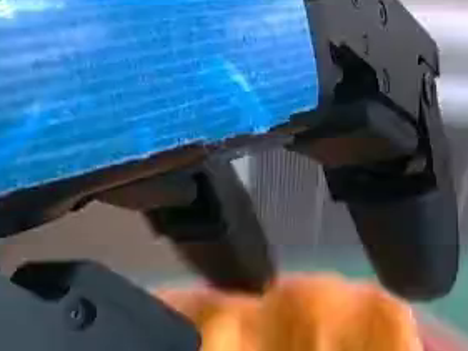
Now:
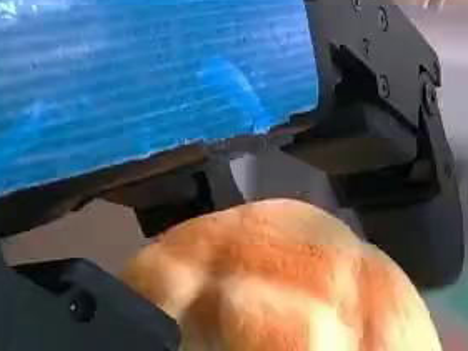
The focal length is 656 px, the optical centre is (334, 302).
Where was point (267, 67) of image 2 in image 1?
moved
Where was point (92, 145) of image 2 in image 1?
on the gripper
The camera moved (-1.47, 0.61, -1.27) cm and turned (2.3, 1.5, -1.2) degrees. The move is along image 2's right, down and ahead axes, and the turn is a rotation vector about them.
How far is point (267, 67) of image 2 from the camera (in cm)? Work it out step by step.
In image 1: it moved, so can't triangulate
Estimated depth ≈ 7.5 cm
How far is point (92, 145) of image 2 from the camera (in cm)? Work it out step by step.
In image 1: it moves with the camera, so can't triangulate
Estimated depth ≈ 6.2 cm
